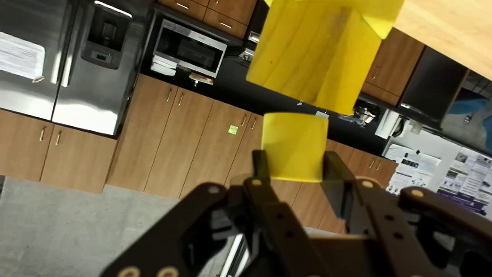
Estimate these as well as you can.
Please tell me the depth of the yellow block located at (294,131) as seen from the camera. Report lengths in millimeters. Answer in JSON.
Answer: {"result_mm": 155}
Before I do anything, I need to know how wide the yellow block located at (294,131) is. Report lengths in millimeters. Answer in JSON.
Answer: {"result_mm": 36}
